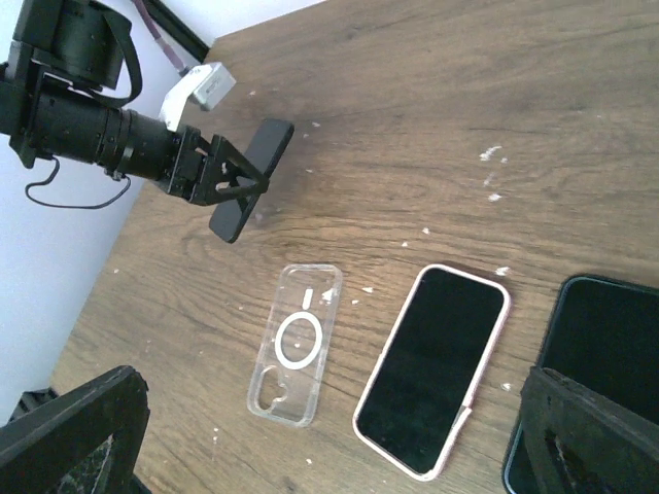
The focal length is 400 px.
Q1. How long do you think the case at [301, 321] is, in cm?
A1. 15.6 centimeters

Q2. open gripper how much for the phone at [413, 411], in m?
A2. 0.076 meters

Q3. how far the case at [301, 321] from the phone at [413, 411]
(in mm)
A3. 148 millimeters

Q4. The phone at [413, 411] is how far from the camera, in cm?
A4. 29.6 centimeters

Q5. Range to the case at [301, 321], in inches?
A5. 15.9 inches

